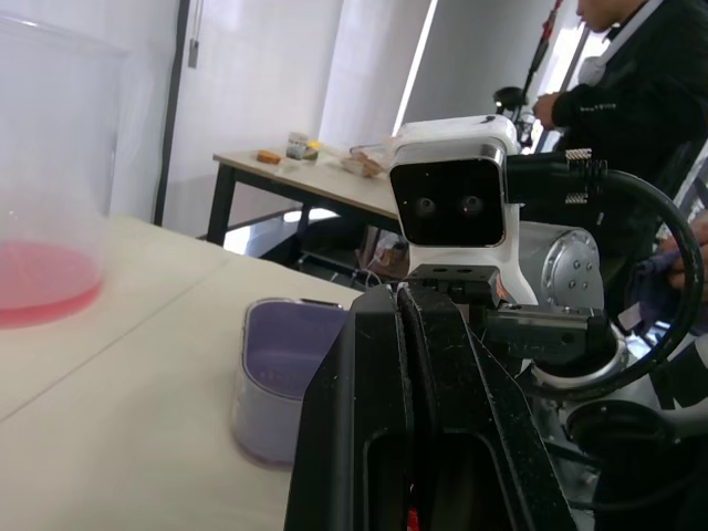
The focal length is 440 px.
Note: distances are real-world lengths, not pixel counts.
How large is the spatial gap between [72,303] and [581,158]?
1.578 ft

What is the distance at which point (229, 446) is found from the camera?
0.330m

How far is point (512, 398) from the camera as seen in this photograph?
0.062 metres

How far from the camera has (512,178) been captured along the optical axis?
15.3 cm

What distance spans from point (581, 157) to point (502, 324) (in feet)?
0.213

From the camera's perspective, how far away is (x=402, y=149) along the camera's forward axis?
161 mm

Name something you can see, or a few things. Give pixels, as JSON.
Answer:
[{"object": "purple basin", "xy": [278, 375]}, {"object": "person", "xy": [653, 99]}]

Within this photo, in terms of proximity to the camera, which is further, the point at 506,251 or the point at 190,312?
the point at 190,312

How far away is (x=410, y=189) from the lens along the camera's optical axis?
6.48 inches

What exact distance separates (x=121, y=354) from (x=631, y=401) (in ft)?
1.366

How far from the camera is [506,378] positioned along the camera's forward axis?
0.210ft

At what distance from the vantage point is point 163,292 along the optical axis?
1.720 feet

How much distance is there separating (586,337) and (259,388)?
0.215 meters

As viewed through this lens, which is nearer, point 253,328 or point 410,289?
point 410,289

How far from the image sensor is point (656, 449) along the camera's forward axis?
280 millimetres

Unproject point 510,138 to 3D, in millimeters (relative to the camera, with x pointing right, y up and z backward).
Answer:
(54, 45, -153)

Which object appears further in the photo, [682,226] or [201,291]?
[201,291]

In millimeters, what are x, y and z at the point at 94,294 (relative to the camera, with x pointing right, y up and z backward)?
(-288, -31, -475)
